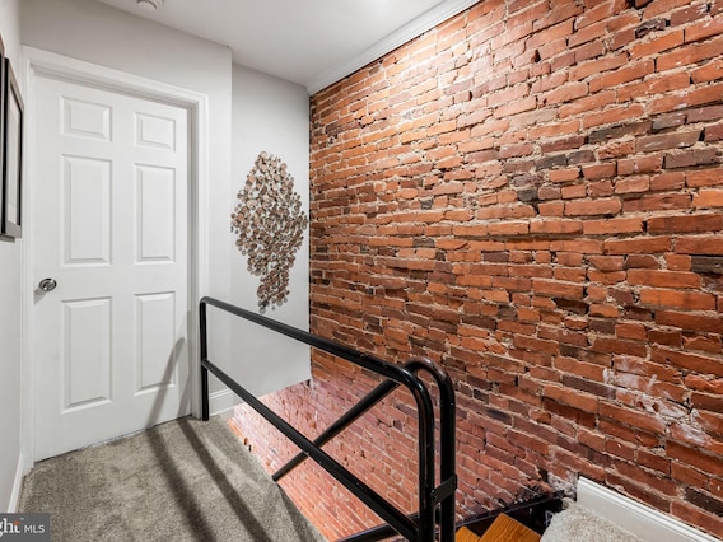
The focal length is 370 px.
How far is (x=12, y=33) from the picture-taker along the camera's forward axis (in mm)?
1622

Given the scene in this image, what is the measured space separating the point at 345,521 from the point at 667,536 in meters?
2.53

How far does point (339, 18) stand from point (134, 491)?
2.80 metres

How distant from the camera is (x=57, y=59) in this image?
199cm

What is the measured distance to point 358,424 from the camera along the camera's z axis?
305 cm

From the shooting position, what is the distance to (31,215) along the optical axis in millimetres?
1977

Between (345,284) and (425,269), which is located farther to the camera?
(345,284)

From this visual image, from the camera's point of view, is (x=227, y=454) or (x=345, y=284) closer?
(x=227, y=454)

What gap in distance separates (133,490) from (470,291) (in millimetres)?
1956

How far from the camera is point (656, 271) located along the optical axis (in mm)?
1469

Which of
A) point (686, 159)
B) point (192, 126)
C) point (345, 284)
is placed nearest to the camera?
point (686, 159)

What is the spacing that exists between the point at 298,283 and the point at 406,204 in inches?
50.8

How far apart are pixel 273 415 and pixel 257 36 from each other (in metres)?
2.37

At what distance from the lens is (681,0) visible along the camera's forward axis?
1.38 metres

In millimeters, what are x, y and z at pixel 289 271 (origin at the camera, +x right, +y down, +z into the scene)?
(-614, 6, 3217)

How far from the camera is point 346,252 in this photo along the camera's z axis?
2984 mm

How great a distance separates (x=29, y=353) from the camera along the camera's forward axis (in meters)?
1.95

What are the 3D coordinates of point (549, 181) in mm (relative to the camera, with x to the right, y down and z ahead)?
(906, -432, 1772)

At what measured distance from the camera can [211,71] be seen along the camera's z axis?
100 inches

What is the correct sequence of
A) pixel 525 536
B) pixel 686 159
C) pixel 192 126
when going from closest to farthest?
1. pixel 686 159
2. pixel 525 536
3. pixel 192 126

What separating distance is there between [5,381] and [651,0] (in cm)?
285

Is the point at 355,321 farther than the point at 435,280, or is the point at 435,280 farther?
the point at 355,321

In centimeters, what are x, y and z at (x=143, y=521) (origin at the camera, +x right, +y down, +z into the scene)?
(-91, 105, 158)
